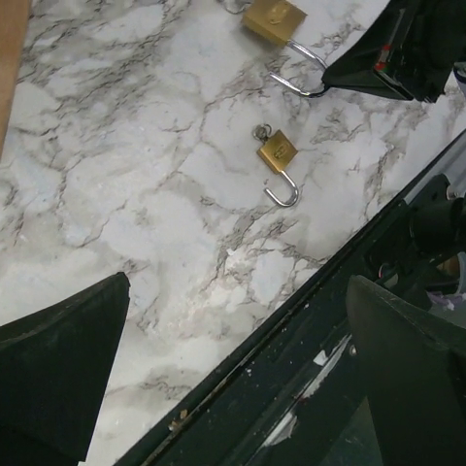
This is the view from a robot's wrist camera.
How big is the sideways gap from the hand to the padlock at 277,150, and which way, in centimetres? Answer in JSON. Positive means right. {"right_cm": 3.1}
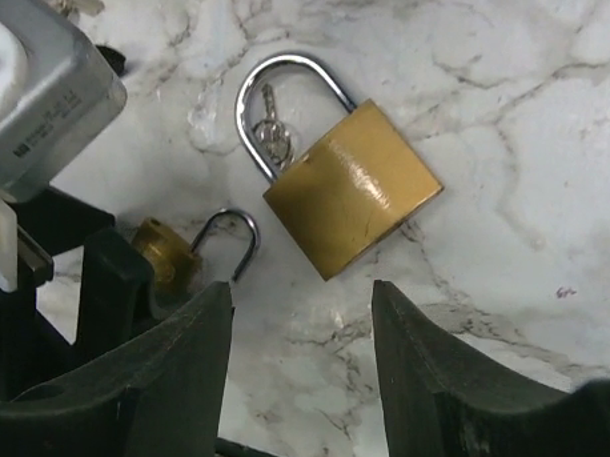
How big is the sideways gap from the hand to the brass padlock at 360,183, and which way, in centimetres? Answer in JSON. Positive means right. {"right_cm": 2.2}
